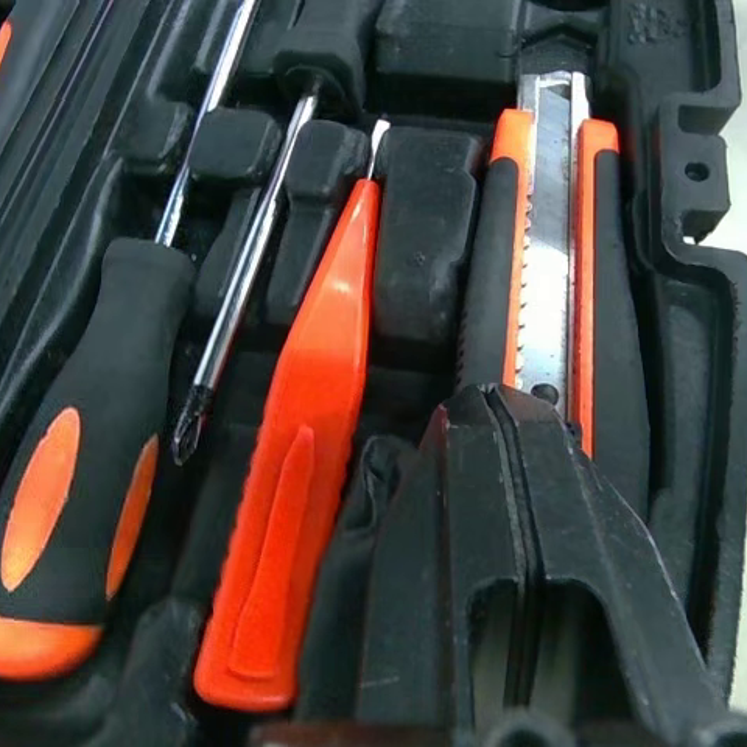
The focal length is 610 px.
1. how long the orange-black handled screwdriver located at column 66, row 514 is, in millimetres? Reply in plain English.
The object referred to as the orange-black handled screwdriver located at column 66, row 514 is roughly 106 mm long.
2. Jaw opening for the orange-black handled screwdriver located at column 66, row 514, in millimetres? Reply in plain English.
The width of the orange-black handled screwdriver located at column 66, row 514 is 22 mm.
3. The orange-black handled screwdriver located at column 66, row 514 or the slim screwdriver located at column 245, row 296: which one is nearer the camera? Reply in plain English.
Between the slim screwdriver located at column 245, row 296 and the orange-black handled screwdriver located at column 66, row 514, the nearer to the camera turns out to be the orange-black handled screwdriver.
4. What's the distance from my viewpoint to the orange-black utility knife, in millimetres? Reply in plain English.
The camera sees the orange-black utility knife at a depth of 126 mm.
